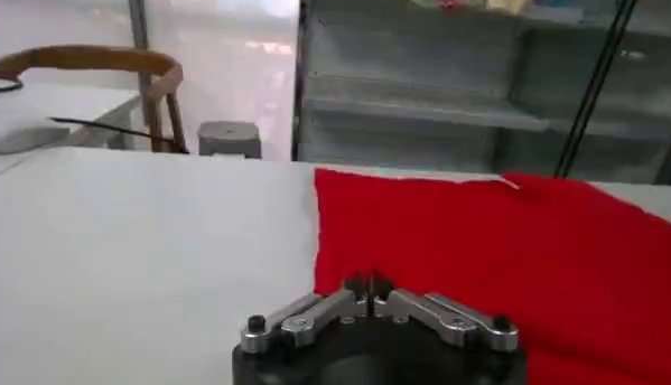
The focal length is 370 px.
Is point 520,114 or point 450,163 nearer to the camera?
point 520,114

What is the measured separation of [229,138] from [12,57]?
2.390ft

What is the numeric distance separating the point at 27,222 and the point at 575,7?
4.976 feet

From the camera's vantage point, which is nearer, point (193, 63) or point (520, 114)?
point (520, 114)

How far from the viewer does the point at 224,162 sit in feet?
1.789

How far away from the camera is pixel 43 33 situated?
63.70 inches

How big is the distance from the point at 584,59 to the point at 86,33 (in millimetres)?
2104

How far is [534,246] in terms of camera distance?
0.419 m

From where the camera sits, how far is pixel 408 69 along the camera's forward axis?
1540mm

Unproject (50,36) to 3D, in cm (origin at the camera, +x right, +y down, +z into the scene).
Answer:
(-123.4, -67.8, 162.6)

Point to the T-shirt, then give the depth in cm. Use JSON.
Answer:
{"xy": [523, 262], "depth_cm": 38.9}

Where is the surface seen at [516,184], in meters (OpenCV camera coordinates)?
(0.294, -0.014, 0.589)

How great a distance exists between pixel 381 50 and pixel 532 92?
66.0cm

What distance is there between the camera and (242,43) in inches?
65.44

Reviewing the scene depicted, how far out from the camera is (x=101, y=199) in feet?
1.377

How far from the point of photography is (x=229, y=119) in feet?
5.926

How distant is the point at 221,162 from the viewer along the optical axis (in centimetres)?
54.4

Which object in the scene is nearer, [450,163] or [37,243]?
[37,243]
